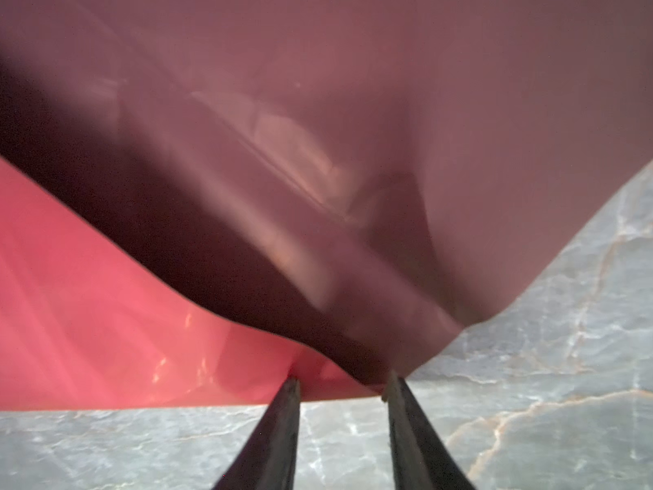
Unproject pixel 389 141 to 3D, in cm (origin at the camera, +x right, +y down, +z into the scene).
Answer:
(1.7, -2.6, 7.2)

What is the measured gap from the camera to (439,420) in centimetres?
10.7

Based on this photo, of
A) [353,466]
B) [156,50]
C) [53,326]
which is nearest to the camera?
[156,50]

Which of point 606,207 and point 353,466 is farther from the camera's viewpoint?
point 353,466

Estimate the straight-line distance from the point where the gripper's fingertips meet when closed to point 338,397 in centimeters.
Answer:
0.5

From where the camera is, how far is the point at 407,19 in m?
0.063

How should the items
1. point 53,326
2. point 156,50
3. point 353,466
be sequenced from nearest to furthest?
point 156,50 → point 53,326 → point 353,466

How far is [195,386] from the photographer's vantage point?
0.340 ft

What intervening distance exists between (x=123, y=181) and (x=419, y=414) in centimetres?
10.1

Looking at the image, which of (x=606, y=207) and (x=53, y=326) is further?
(x=53, y=326)

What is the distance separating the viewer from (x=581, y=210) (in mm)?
74

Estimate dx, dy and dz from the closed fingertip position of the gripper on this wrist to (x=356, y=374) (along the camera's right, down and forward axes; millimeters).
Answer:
(6, -4, 4)

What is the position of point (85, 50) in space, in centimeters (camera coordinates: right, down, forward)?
(-5.8, -4.4, 6.9)

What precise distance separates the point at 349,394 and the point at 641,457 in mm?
122

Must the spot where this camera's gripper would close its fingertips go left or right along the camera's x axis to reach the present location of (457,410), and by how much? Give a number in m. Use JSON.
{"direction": "right", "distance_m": 0.046}

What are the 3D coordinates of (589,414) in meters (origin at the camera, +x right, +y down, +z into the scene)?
(0.100, 0.060, 0.100)

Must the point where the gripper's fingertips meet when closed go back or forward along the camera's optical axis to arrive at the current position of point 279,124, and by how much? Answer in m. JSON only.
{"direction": "back", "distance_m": 0.023}

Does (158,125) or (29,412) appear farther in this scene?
(29,412)

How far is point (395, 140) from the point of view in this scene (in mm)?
72

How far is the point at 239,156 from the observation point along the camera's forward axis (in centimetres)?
7.6

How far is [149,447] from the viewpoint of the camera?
125mm

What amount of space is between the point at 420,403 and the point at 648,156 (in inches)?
3.97

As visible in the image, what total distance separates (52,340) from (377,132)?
0.401 feet

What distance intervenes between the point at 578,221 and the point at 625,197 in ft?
0.043

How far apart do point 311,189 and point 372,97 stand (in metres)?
0.028

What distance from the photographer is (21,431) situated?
0.128 meters

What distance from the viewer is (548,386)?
9.8 cm
